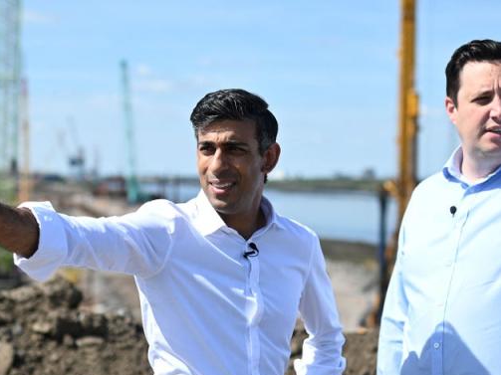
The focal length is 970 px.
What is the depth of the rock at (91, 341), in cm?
749.2
